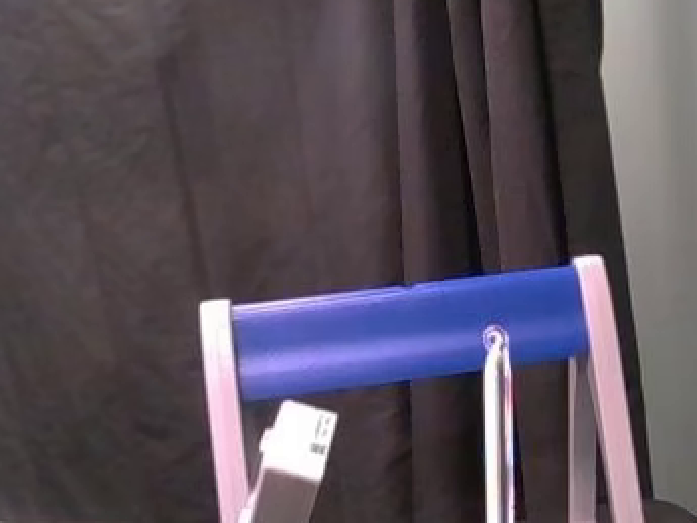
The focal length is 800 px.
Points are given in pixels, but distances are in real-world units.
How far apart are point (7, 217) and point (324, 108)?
54.7 cm

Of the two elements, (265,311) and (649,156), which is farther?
(649,156)

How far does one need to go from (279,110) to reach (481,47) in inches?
14.74

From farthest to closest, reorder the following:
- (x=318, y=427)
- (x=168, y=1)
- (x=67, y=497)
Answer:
(x=67, y=497)
(x=168, y=1)
(x=318, y=427)

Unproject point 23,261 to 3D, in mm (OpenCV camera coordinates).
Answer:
(-518, 3, 1359)

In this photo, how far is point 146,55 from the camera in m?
1.28

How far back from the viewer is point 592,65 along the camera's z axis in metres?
0.91

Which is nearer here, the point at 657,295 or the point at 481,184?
the point at 481,184

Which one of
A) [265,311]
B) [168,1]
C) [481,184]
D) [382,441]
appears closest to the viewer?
[265,311]

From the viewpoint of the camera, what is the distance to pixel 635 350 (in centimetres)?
95.1

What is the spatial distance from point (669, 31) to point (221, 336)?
0.92 m

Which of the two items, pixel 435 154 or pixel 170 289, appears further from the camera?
pixel 170 289

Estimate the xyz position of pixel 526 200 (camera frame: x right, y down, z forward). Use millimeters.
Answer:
(207, -70, 913)

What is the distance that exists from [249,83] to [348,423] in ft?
1.76

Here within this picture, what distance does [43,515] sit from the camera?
1.39 metres

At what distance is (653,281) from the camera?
51.24 inches

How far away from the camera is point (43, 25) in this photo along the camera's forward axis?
1.31 m

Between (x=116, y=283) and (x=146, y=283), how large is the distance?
0.05m

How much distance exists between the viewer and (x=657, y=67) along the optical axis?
121.1 centimetres

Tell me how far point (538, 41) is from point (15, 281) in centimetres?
92.4

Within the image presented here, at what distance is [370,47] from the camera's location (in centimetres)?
117.1

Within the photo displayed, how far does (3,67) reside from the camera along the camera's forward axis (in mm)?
1335

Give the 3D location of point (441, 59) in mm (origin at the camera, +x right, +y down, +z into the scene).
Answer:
(127, -270, 1083)
